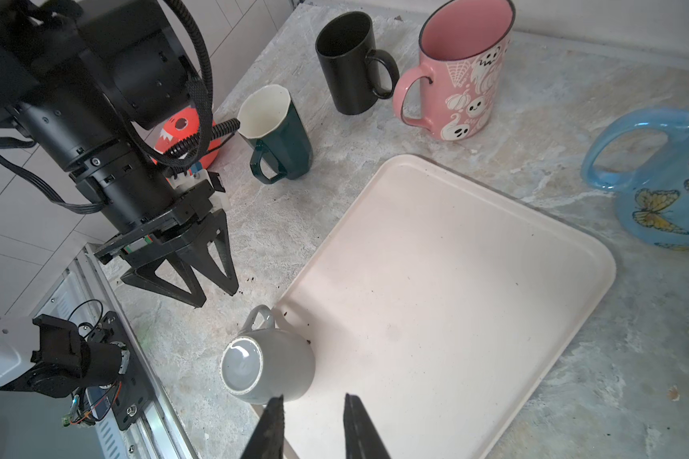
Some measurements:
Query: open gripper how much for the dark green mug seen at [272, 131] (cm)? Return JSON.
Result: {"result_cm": 8.1}
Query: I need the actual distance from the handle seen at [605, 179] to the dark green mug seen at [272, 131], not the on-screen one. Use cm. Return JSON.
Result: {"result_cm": 37.0}
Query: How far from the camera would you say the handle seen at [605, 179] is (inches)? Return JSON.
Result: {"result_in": 10.8}
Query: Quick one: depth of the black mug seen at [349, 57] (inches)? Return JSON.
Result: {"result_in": 14.6}
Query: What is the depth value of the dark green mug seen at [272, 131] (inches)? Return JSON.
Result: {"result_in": 13.9}
